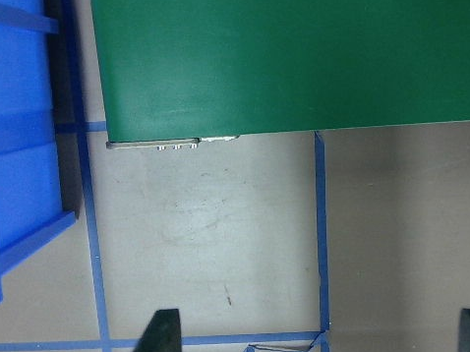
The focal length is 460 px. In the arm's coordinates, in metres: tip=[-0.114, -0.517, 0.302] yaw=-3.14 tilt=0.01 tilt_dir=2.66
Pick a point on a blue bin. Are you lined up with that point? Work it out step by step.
Blue bin: at (18, 213)
Spot straight below the gripper: (300, 174)
Gap right in the image ~ -0.243 m
Gap up in the image ~ -0.016 m
Image right, in the arm's axes = (cos(yaw), sin(yaw)) = (cos(-3.14), sin(-3.14)) = (-1.000, -0.002)
Image up, in the arm's axes = (-sin(yaw), cos(yaw)) = (0.002, -1.000)
Move = gap right * image right + gap up * image up = -0.243 * (-1.000, -0.002) + (-0.016) * (0.002, -1.000) = (0.243, 0.016) m
New position = tip + move = (-0.114, -0.517) + (0.243, 0.016) = (0.129, -0.501) m
Distance to move = sqrt(0.243**2 + 0.016**2) = 0.244 m
Lined up (within 0.02 m)? 0.244 >= 0.02, so no
